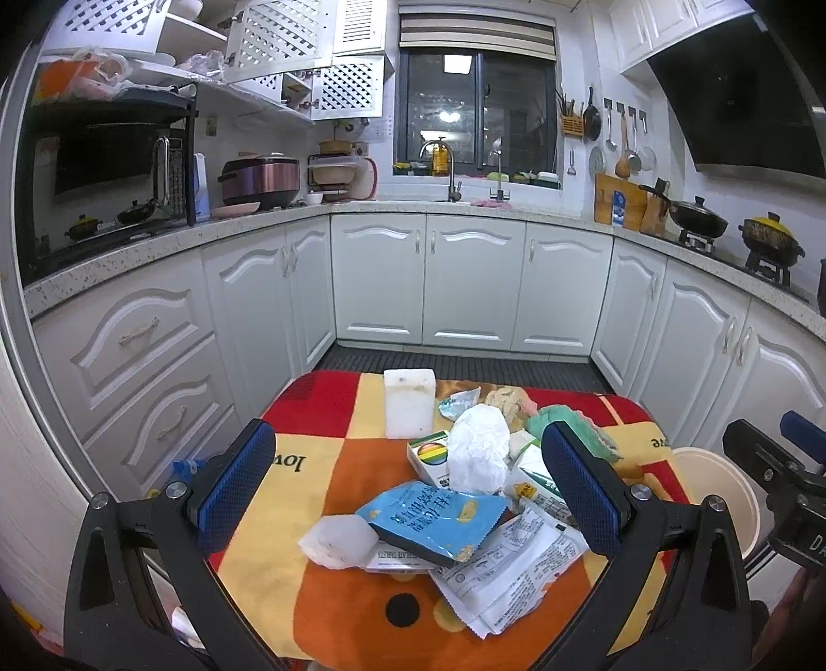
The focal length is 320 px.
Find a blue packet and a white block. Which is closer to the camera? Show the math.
Blue packet: at (440, 525), depth: about 22.3 cm
White block: at (408, 387), depth: about 33.7 cm
Compare the depths: 22.3 < 33.7
Answer: blue packet
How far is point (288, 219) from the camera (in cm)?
98.0
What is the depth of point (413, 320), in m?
1.586
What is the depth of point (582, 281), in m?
1.376
